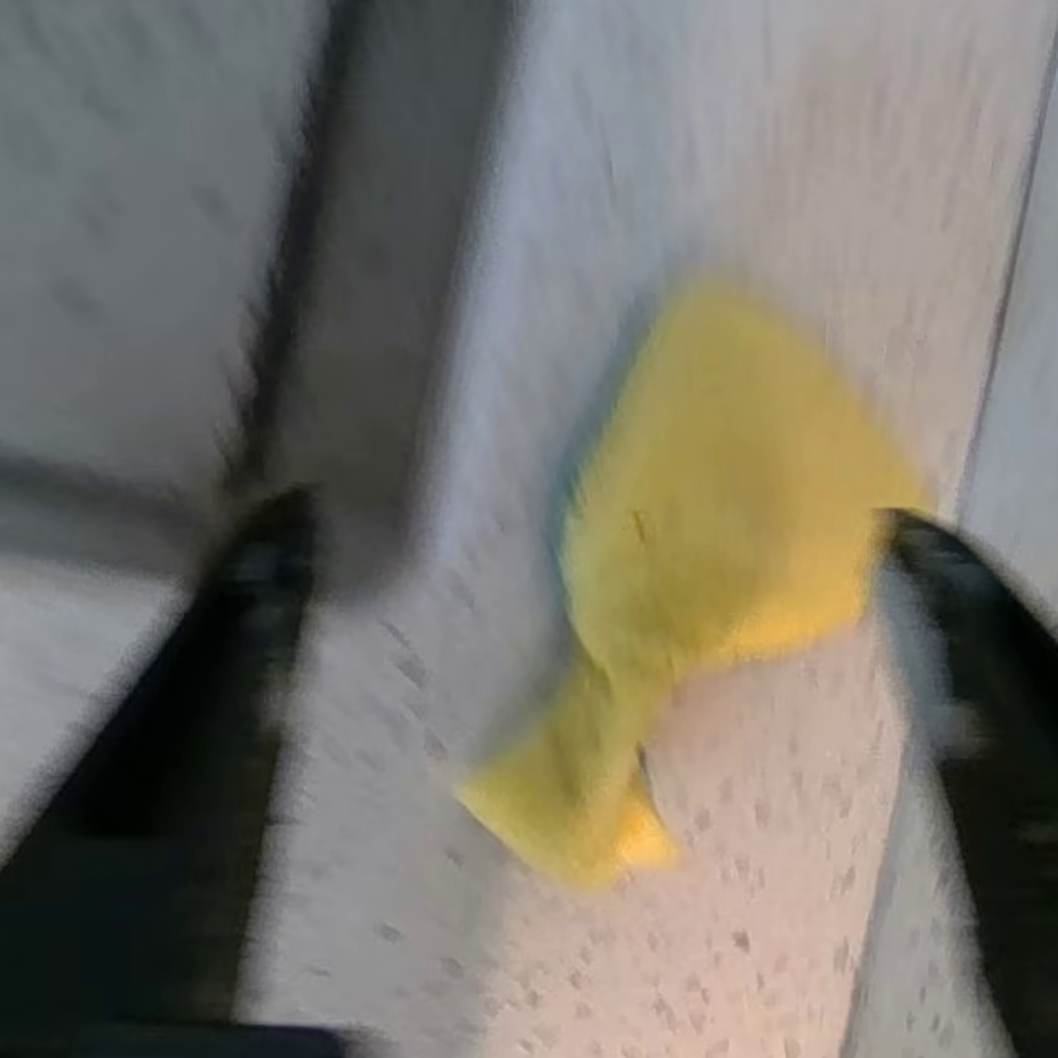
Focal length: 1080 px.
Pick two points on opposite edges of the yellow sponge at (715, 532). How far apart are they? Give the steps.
Real size ≈ 11.1 cm
Endpoints: (520, 859), (825, 351)
Size in the image = √((825 − 520)² + (859 − 351)²) = 593 px
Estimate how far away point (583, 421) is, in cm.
19.6
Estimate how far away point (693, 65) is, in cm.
20.1
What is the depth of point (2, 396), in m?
0.168
